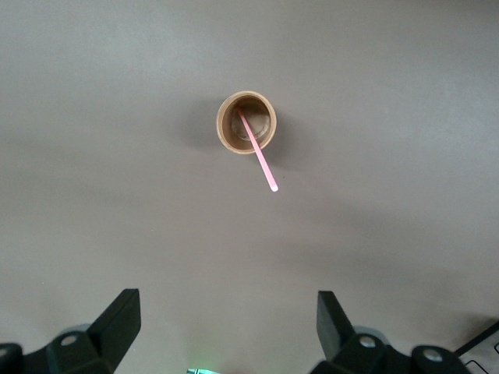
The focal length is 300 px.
The lateral offset of the cup from the gripper fingertips is 2.7 cm right.
The Euclidean distance from the gripper fingertips to the pink chopstick is 24.1 cm.
In the pointing direction, the distance still to close between the jaws and the cup is 35.8 cm.
Relative to where the jaws point in the wrist view, the cup is 14.5 cm up.
